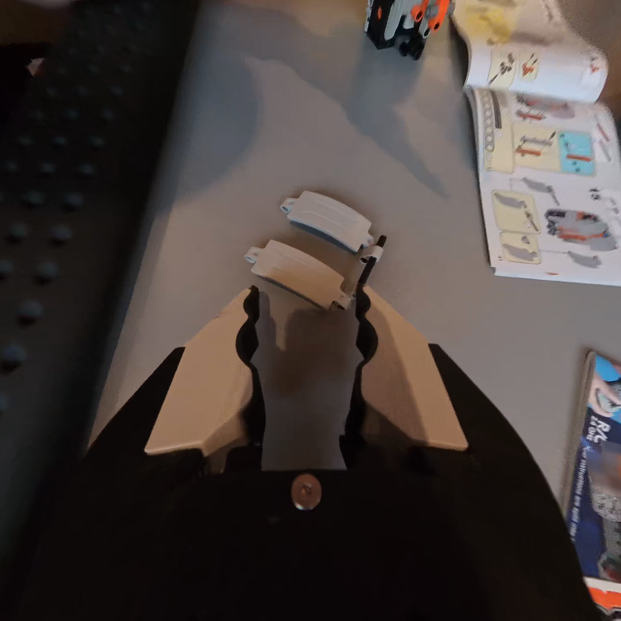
Need depth of the spot at [146, 163] from the camera. Measure in mm.
169
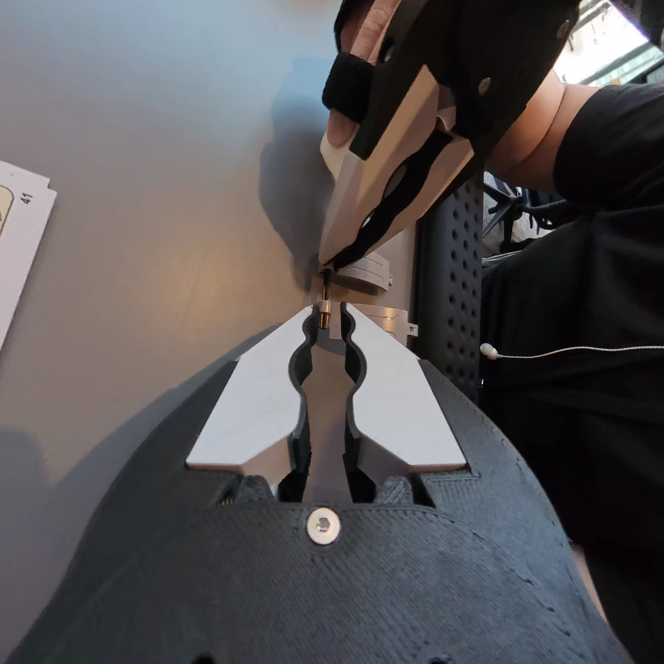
Need depth of the spot at [49, 390] from the camera. Measure in mm.
109
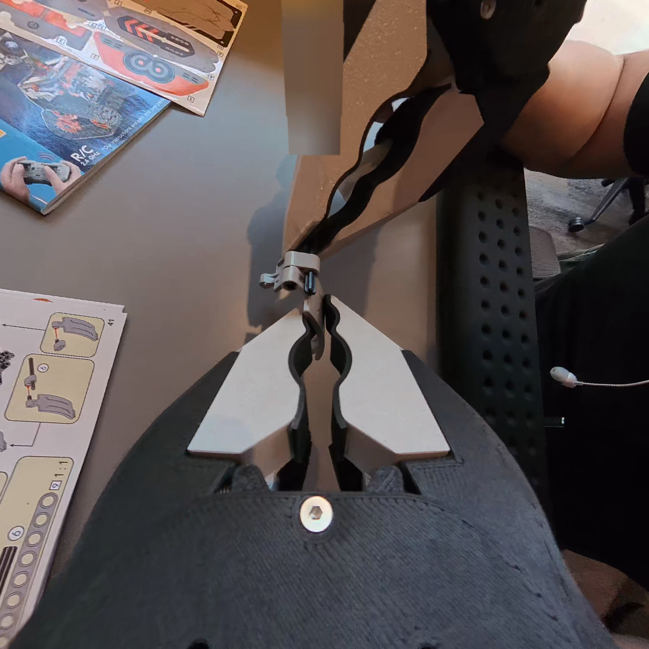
Need depth of the spot at [99, 160] from the camera. Measure in mm.
183
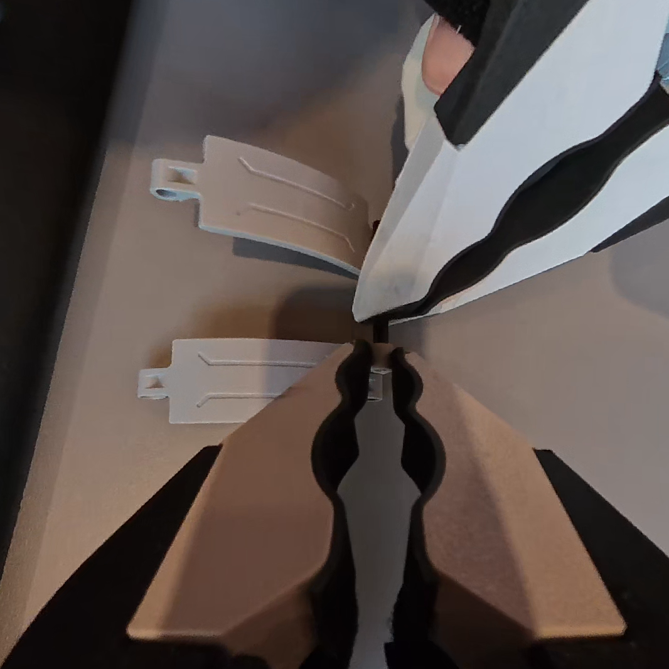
Need depth of the spot at [595, 390] from the camera. Measure in mm.
170
